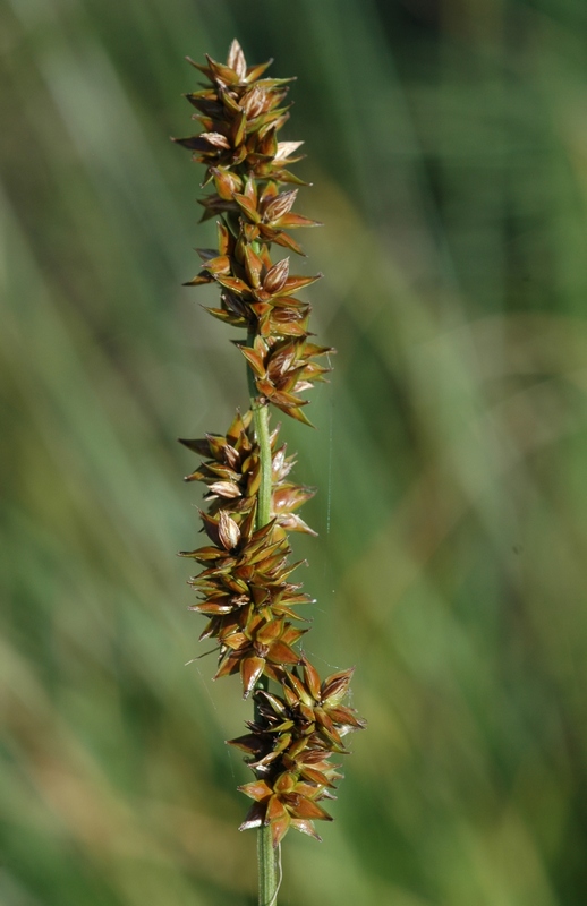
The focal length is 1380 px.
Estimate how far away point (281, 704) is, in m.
0.109
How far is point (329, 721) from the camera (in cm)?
10.8
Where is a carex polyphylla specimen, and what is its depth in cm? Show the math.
Pixel: (258, 453)
Edges: (236, 45), (281, 838)
Size in the image = √((281 − 236)² + (838 − 45)²) = 794 px
Real size ≈ 6.3 cm
Depth = focal length × real size ÷ size in the image = 1380 × 6.3 ÷ 794 = 10.9 cm
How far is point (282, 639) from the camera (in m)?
0.107
